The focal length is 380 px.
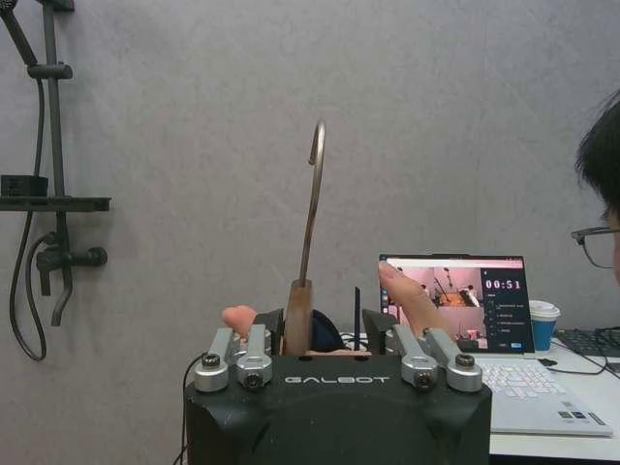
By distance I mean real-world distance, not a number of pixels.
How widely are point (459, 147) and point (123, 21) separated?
101.8 cm

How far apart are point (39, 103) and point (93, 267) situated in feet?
1.654

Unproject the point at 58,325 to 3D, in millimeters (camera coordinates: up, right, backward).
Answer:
(-259, -712, -1085)

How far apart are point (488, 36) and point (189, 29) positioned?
82.5 centimetres

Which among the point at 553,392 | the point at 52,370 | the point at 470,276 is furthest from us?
the point at 52,370

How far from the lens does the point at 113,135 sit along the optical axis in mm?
1116

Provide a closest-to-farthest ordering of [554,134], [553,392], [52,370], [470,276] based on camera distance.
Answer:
[553,392], [470,276], [554,134], [52,370]

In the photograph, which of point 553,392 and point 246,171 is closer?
point 553,392

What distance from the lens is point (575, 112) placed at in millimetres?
1025

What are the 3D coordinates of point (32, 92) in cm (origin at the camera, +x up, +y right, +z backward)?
(42.3, -81.0, -111.6)

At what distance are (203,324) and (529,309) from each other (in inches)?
35.03

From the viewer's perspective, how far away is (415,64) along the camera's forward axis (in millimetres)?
1037

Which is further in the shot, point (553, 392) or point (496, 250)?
point (496, 250)

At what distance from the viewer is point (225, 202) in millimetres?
1118

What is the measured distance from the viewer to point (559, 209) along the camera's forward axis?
1.058m

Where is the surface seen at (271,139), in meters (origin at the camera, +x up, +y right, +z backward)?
(0.275, -0.097, -1.087)

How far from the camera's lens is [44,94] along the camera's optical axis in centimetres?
109.4

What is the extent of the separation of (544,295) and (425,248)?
373 mm

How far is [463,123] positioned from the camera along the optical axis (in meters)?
1.048

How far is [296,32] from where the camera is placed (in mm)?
1048

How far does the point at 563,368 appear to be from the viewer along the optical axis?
87.3 cm

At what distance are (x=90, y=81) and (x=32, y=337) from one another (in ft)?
2.704

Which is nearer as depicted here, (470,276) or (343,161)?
(470,276)
